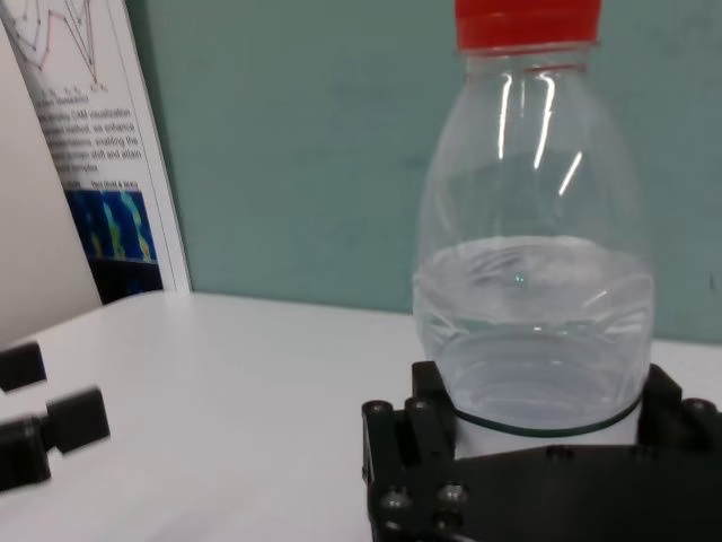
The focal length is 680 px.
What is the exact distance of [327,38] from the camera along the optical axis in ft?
2.04

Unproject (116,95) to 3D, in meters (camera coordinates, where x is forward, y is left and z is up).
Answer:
(0.756, 0.279, 0.203)

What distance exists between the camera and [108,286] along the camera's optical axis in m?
0.88

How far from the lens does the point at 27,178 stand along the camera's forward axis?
2.540 ft

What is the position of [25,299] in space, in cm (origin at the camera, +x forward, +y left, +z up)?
(76.6, 38.4, -2.2)

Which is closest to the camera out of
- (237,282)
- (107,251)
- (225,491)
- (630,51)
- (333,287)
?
(225,491)

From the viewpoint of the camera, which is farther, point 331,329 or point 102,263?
point 102,263

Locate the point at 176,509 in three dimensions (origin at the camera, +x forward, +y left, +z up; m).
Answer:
(0.394, 0.111, -0.131)

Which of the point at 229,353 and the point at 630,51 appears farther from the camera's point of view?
the point at 229,353

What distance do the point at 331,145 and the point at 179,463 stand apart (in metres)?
0.34

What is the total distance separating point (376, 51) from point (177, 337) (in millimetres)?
332

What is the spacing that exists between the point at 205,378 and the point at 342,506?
9.03 inches

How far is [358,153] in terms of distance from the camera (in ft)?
2.11

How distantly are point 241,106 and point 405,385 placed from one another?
1.140 feet

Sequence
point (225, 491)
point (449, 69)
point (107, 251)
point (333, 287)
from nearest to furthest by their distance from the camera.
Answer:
point (225, 491) < point (449, 69) < point (333, 287) < point (107, 251)

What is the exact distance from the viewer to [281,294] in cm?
75.2

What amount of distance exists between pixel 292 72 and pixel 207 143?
0.14m

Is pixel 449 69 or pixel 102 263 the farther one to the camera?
pixel 102 263

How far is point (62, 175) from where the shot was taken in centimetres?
85.4

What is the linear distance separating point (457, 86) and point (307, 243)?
229 mm

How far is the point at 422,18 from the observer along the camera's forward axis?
57.0 centimetres

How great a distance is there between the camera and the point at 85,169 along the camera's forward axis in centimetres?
82.9

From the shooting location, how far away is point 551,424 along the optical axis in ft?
0.52
